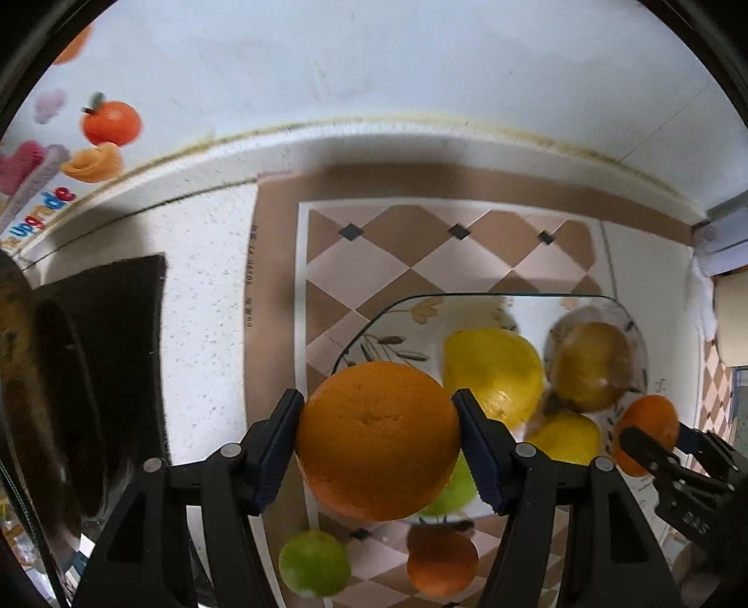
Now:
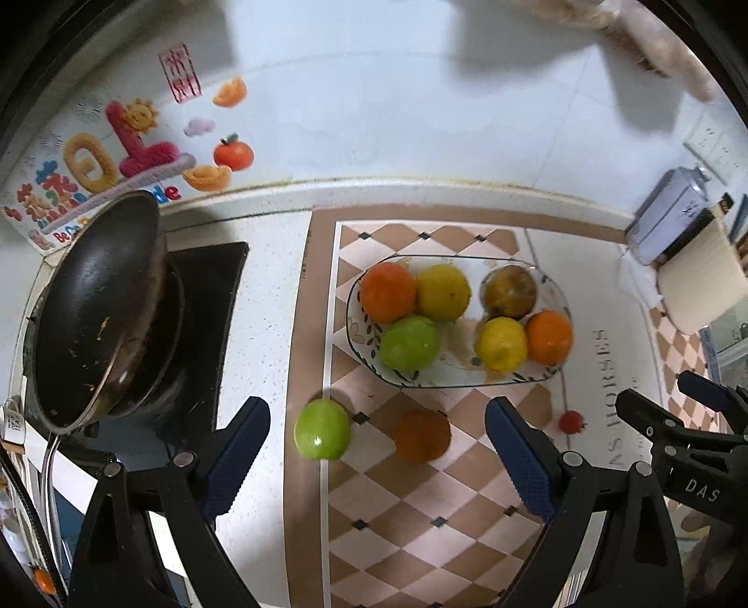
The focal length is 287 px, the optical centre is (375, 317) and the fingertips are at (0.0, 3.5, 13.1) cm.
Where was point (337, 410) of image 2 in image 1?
[331, 552]
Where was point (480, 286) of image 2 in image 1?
[548, 338]
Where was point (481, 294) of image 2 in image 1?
[548, 355]
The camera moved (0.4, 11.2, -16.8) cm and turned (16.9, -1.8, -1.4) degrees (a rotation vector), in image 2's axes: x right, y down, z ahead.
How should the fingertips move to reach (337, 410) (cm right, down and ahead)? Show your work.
Same point in image 1: (331, 552)
Lens distortion: too large to triangulate
Depth by eye ≈ 26.0 cm
Right of the camera ≈ -3.6 cm
Down from the camera ≈ 8.8 cm
From the fingertips = (right, down, depth) - fingertips = (-3.6, 8.8, 26.0) - (0.0, 3.5, 13.1) = (-3.6, 5.3, 12.9) cm
Between the fingers? no
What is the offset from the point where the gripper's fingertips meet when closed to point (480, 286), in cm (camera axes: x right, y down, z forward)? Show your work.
Same point in image 1: (548, 338)
Lens distortion: large, but it mostly cancels out here
Corrected for the turn = (548, 338) rotated by (-16.9, 1.8, 1.4) degrees = (572, 434)
Parallax in y = 434 - 286 = 148 px
Pixels from centre = 434 - 317 = 117 px
Depth = (focal length · move down - pixels from centre · move ahead) / parallax = (287 · 11.2 - 117 · (-16.8)) / 148 = (3214.4 - (-1965.6)) / 148 = 5180 / 148 = 35.0 cm
Right of the camera ≈ 13.5 cm
Down from the camera ≈ -4.0 cm
From the fingertips = (right, down, depth) - fingertips = (13.5, -4.0, 35.0) - (0.0, 3.5, 13.1) = (13.5, -7.5, 21.9) cm
Between the fingers? no
